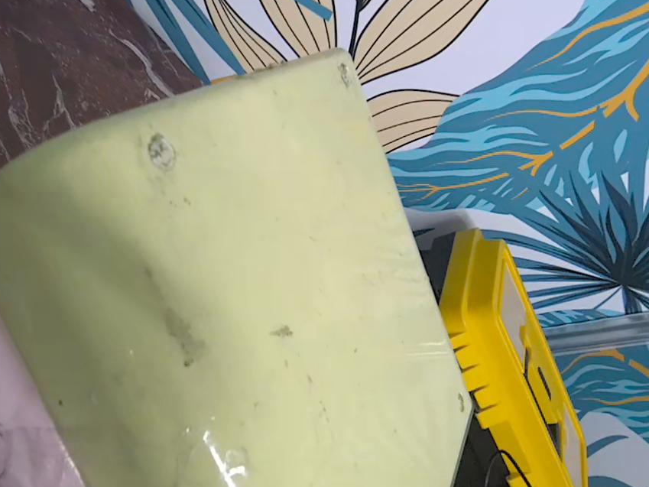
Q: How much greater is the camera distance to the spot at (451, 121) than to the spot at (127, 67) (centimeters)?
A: It's 14.6 centimeters deeper.
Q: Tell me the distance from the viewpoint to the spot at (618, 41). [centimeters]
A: About 51.8 centimeters.
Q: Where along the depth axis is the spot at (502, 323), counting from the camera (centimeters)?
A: It's roughly 57.0 centimeters from the lens.
